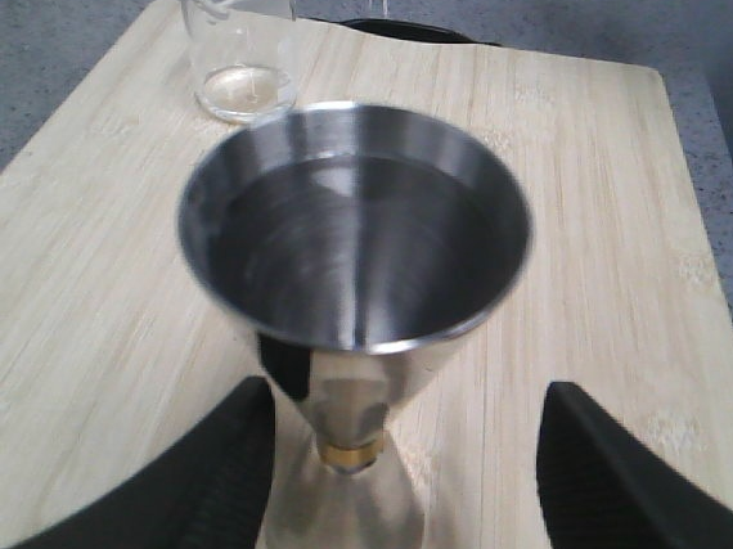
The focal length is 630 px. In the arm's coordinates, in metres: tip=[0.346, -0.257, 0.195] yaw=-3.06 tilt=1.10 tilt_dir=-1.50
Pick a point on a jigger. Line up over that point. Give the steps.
Jigger: at (358, 233)
Going straight down, the gripper lands at: (400, 510)
Error right in the picture ≈ -0.010 m
Error up in the picture ≈ 0.021 m
Picture right, in the arm's axes = (cos(yaw), sin(yaw)) = (cos(-3.06), sin(-3.06)) = (-0.997, -0.082)
Picture up, in the arm's axes = (-sin(yaw), cos(yaw)) = (0.082, -0.997)
Move = error right * picture right + error up * picture up = -0.010 * (-0.997, -0.082) + 0.021 * (0.082, -0.997) = (0.012, -0.020) m
New position = tip + move = (0.346, -0.257) + (0.012, -0.020) = (0.358, -0.277) m
Length of the move = sqrt(0.012^2 + (-0.020)^2) = 0.023 m
Lined up before the move (within 0.02 m)? 0.023 >= 0.02, so no
